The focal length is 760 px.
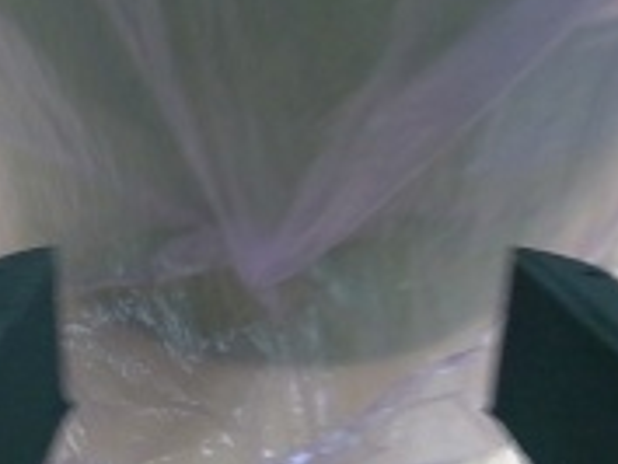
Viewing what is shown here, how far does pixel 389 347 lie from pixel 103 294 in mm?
68

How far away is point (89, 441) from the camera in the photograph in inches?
6.20

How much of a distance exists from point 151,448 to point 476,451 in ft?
0.23

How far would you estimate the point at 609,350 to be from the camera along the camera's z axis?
82mm

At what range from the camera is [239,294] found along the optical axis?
0.18 metres

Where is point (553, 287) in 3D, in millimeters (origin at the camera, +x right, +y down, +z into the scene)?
(29, 7, 94)

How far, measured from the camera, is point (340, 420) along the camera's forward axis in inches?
6.61

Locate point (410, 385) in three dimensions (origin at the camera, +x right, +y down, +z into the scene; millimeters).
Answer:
(23, 35, 174)

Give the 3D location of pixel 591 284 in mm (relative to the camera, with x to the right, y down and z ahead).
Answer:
(33, 6, 94)

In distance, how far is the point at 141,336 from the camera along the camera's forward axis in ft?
0.57

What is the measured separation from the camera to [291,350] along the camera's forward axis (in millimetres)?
176

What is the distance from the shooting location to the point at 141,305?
176 mm

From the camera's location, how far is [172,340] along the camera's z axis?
0.17 metres

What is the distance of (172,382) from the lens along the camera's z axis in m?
0.17
